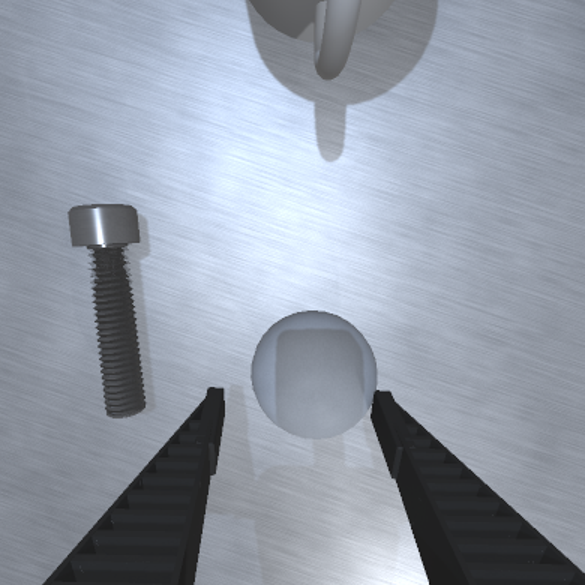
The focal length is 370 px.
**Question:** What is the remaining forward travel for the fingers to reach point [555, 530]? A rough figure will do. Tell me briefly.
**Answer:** About 0.01 metres.

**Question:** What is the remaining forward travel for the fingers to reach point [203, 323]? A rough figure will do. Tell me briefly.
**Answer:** About 0.05 metres.

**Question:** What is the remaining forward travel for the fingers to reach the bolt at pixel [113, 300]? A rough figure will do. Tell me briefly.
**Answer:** About 0.04 metres.

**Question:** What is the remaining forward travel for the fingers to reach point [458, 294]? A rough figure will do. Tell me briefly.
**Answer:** About 0.05 metres.

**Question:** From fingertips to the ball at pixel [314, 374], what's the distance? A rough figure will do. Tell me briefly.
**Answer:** About 0.02 metres straight-line.

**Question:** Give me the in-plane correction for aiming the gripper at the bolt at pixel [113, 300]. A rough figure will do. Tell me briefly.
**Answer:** Roughly 0.09 metres to the left and 0.03 metres up.

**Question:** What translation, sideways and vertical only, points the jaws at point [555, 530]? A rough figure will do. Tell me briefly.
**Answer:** 0.14 metres to the right and 0.09 metres down should do it.

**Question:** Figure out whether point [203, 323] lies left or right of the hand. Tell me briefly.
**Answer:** left

